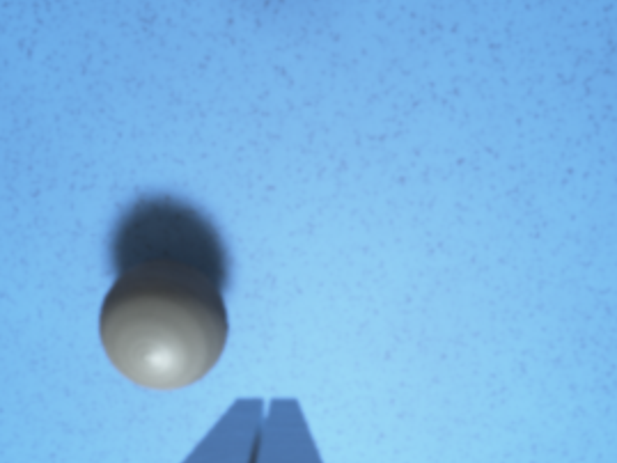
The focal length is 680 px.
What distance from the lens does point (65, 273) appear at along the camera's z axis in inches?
8.60

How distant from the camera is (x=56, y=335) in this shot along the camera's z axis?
0.23 meters

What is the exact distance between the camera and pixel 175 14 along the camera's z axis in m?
0.19

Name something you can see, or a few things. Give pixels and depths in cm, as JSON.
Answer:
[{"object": "ball", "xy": [163, 324], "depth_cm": 18.2}]

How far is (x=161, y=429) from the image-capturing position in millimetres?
239

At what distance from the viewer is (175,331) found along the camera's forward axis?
0.18 m
